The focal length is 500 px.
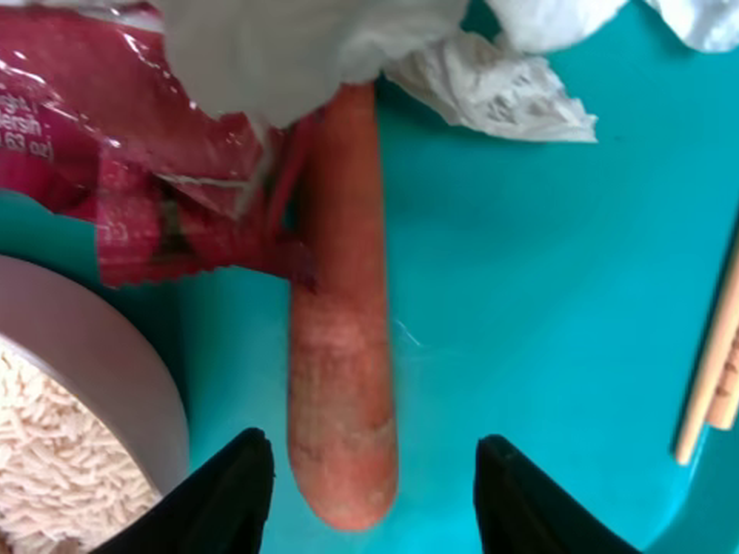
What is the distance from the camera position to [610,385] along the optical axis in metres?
0.148

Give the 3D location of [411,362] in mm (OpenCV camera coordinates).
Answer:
(12, 24, 141)

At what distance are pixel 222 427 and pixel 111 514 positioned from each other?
0.111 ft

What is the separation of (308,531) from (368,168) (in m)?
0.119

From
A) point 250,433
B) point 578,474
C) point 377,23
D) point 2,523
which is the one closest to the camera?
point 377,23

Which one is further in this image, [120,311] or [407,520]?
[407,520]

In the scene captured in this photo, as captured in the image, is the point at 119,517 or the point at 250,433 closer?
the point at 250,433

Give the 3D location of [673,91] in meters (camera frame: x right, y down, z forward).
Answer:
(0.075, -0.046, 0.121)

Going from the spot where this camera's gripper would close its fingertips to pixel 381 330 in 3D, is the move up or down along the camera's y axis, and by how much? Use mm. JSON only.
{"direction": "up", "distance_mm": 22}

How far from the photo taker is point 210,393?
140mm

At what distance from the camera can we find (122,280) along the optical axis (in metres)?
0.082

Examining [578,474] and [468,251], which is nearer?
[468,251]

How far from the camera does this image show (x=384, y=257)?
0.370ft

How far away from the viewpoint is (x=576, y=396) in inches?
5.84

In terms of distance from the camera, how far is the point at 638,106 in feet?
0.400

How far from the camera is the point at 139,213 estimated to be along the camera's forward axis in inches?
3.36

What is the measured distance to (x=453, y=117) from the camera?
0.100 meters

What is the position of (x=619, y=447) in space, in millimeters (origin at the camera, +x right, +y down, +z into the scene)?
(79, 54, 156)

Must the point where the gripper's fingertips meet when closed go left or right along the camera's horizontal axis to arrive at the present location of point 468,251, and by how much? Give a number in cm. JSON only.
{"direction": "right", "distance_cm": 2.6}

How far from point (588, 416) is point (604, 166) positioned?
0.246ft

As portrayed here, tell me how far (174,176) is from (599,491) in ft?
0.519

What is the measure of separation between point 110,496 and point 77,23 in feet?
0.352

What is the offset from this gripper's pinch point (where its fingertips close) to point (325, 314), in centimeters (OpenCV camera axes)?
(-1.0, -2.6, 1.3)

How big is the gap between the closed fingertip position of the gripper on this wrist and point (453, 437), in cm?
6.3

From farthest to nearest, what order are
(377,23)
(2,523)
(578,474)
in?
(578,474), (2,523), (377,23)

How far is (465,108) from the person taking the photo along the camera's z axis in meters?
0.096

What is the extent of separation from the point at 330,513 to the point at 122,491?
5.2 centimetres
